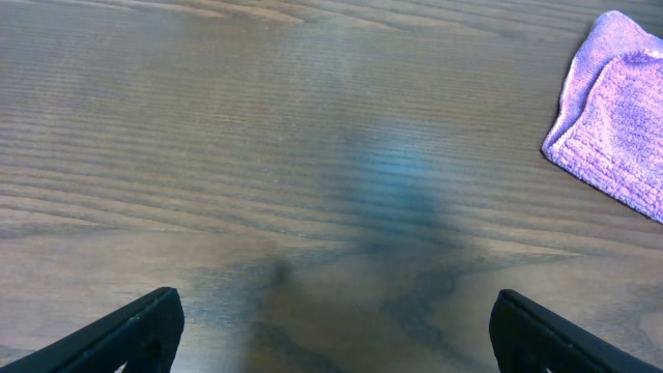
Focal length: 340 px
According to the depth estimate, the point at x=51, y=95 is 0.22 m from the camera.
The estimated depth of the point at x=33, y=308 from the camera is 0.16 m.
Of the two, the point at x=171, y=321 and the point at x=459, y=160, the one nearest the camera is the point at x=171, y=321.
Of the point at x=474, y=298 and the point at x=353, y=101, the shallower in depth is the point at x=474, y=298.
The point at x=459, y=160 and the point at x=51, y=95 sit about 0.27 m from each other.
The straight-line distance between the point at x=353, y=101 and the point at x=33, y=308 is 0.21 m.
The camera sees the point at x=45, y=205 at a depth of 0.19 m.
